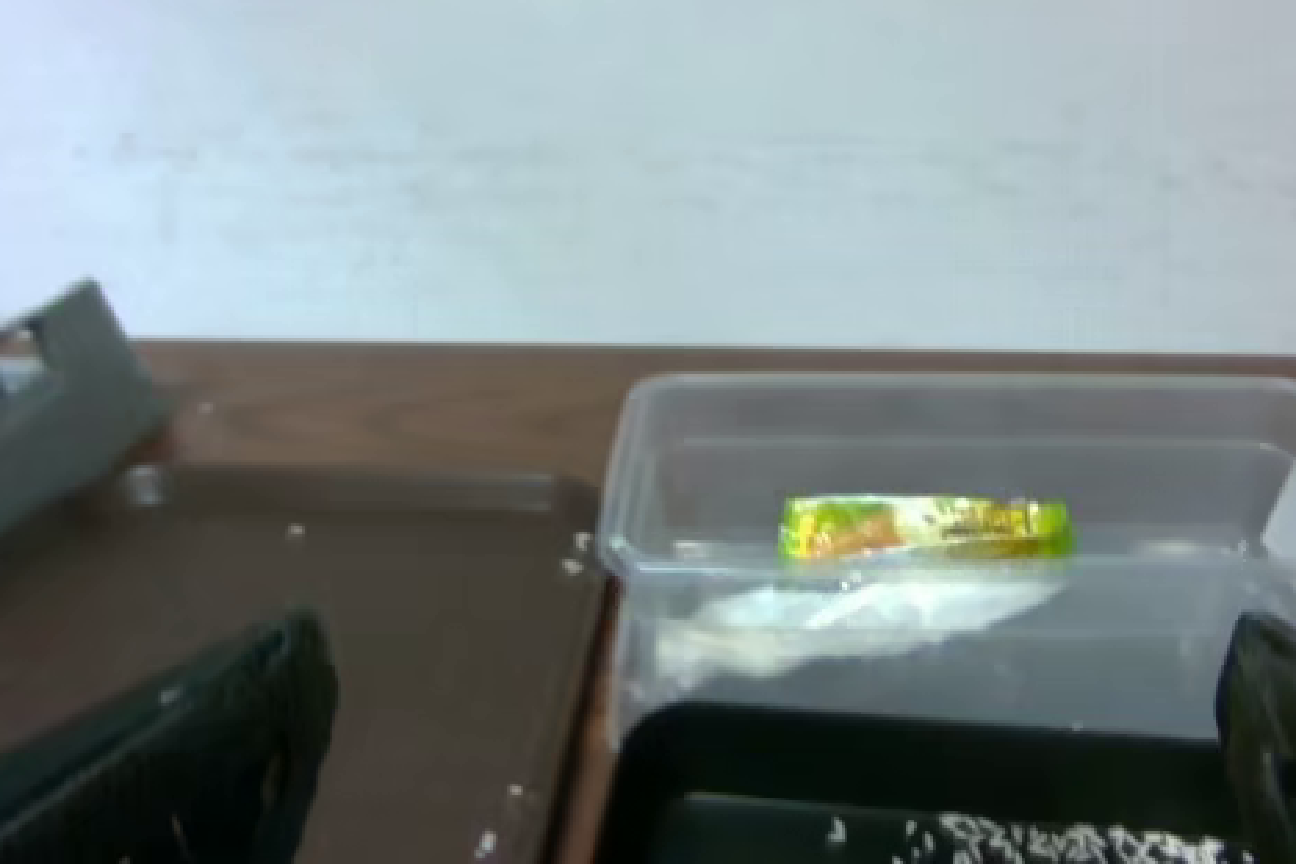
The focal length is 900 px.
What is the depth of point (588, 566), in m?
0.449
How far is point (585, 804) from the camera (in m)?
0.335
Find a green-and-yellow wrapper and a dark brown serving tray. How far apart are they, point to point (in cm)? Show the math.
Green-and-yellow wrapper: pixel (857, 527), depth ~ 41.7 cm
Dark brown serving tray: pixel (444, 569), depth ~ 44.6 cm
Offset in the image plane ~ 20.4 cm
Depth offset = 44.6 - 41.7 = 2.9 cm
Distance = sqrt(offset in the image plane**2 + depth offset**2) = sqrt(20.4**2 + 2.9**2) = 20.6 cm
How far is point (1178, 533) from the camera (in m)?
0.455
